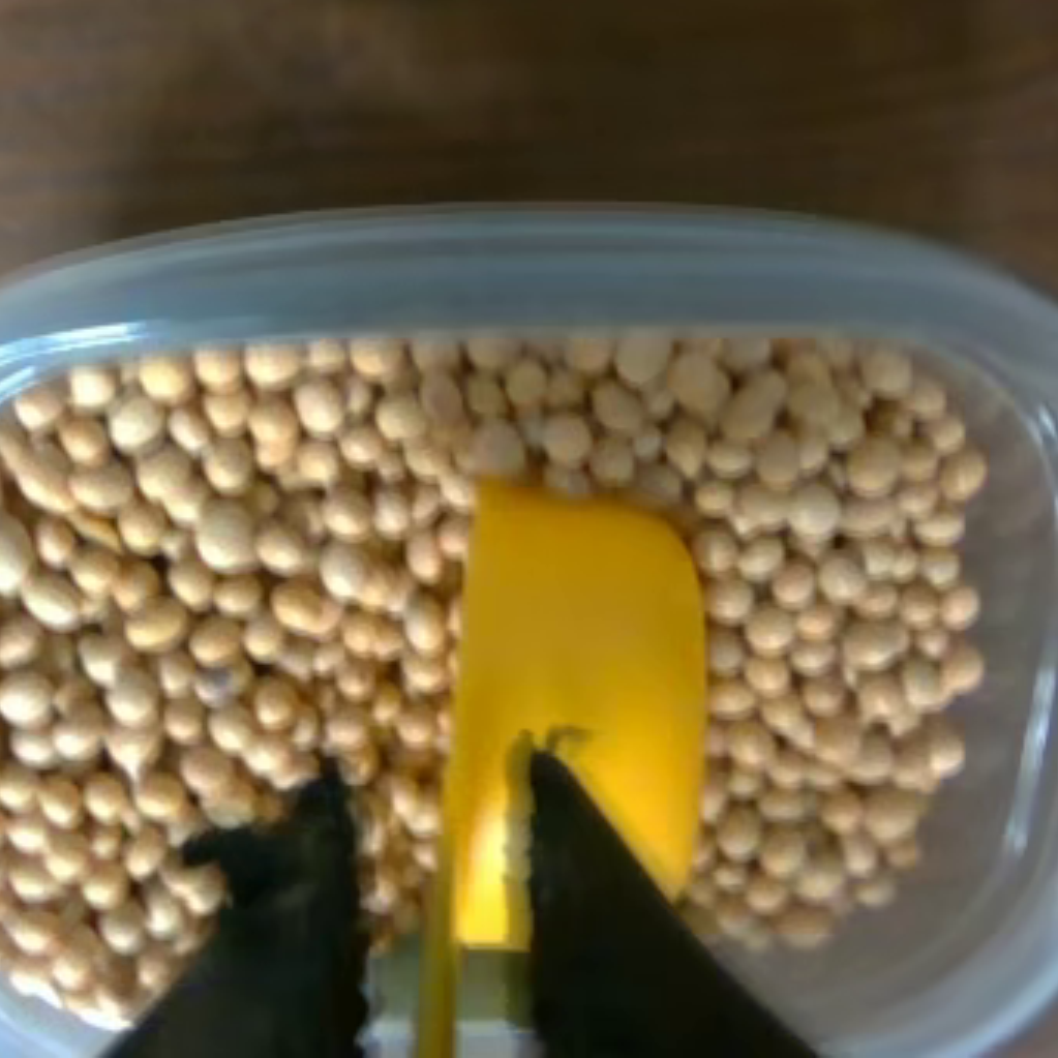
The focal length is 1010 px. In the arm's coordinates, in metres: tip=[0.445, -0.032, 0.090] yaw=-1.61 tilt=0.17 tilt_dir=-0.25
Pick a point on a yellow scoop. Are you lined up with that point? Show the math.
Yellow scoop: pixel (581, 597)
Spot straight below the gripper: (398, 664)
Error right in the picture ≈ 0.021 m
Error up in the picture ≈ 0.015 m
Picture right, in the arm's axes = (cos(yaw), sin(yaw)) = (cos(-1.61), sin(-1.61)) = (-0.039, -0.999)
Picture up, in the arm's axes = (-sin(yaw), cos(yaw)) = (0.999, -0.039)
Move = error right × picture right + error up × picture up = 0.021 × (-0.039, -0.999) + 0.015 × (0.999, -0.039) = (0.014, -0.022) m
Goal = tip + move = (0.445, -0.032) + (0.014, -0.022) = (0.459, -0.054) m
Length of the move = √(0.014² + (-0.022)²) = 0.026 m
Lined up (within 0.02 m)? 0.026 ≥ 0.02, so no
